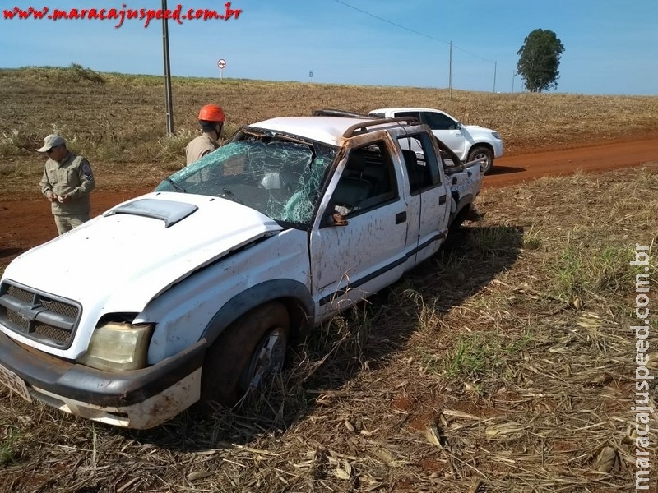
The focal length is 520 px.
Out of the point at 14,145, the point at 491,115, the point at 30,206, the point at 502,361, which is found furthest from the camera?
the point at 491,115

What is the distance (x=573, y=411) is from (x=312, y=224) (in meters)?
2.06

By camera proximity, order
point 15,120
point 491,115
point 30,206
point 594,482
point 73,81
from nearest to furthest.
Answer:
point 594,482
point 30,206
point 15,120
point 491,115
point 73,81

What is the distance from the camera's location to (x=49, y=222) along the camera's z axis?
785cm

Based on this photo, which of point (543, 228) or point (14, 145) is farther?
point (14, 145)

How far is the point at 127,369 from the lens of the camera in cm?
269

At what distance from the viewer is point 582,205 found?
7.90 metres

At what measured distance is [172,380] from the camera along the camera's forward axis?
2709 millimetres

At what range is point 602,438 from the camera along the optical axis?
9.66ft

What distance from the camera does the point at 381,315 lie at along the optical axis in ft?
15.3

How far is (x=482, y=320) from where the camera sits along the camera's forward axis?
4492 mm

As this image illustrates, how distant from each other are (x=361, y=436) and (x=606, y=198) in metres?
6.84

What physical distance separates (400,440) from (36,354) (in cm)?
214

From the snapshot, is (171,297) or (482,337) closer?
(171,297)

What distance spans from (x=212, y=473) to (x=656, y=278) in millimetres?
4477

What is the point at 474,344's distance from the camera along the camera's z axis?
393 cm

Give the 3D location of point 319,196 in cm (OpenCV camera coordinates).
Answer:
(-7, -36, 377)

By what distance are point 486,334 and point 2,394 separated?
11.7ft

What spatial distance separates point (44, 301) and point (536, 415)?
9.82 feet

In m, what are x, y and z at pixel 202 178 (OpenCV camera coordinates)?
(-1.01, -0.54, 4.15)

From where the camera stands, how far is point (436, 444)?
9.80 ft

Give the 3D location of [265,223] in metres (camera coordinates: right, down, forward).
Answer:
(-0.42, -0.15, 3.42)
